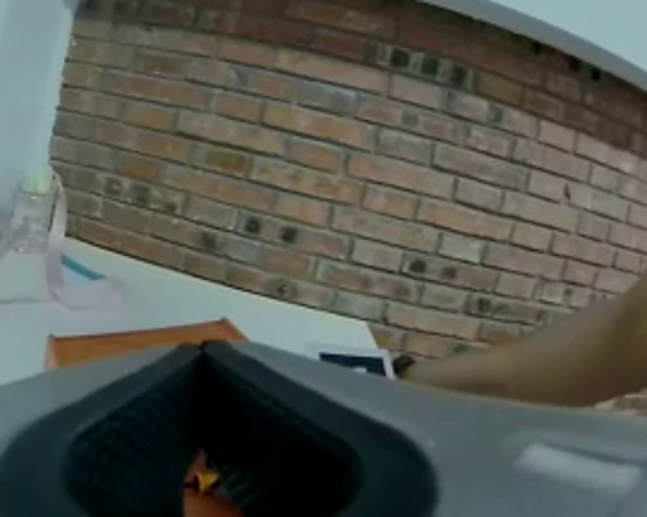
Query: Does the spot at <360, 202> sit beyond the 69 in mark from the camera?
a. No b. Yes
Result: a
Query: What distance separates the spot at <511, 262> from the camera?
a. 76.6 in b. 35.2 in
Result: b
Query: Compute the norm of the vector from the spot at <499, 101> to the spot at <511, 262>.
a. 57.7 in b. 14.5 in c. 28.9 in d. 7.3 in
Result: b
